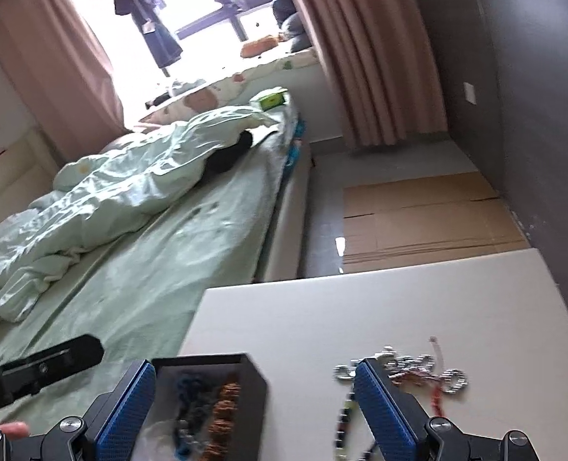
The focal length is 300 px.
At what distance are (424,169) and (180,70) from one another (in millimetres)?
2232

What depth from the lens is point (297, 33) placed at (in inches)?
56.39

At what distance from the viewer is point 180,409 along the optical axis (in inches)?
9.16

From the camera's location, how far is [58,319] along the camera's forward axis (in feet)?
1.606

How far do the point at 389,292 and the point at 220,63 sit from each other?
2406 mm

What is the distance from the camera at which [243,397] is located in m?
0.201

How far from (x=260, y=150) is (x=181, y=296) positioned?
1.845 ft

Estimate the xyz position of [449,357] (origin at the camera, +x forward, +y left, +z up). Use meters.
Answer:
(0.220, -0.148, -0.103)

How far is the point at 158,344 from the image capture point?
1.150ft

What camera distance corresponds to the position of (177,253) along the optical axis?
20.80 inches

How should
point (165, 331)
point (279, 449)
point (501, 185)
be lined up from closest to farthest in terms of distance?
point (279, 449)
point (165, 331)
point (501, 185)

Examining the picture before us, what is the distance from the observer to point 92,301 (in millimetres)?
492

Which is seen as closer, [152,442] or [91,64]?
[152,442]

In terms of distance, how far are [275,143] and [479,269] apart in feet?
2.582

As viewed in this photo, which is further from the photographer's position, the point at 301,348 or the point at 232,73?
the point at 232,73

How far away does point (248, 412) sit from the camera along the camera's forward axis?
7.96 inches

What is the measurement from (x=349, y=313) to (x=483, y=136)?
1176 millimetres

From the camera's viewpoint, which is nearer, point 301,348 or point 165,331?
point 301,348

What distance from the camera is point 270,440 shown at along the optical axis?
21.0cm

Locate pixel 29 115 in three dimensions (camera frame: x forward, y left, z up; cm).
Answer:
(171.7, 203.3, 110.2)

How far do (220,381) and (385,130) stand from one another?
154.3 cm

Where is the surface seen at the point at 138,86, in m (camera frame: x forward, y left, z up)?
(2.160, 1.173, 1.286)

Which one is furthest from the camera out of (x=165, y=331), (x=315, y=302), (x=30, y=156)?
(x=30, y=156)
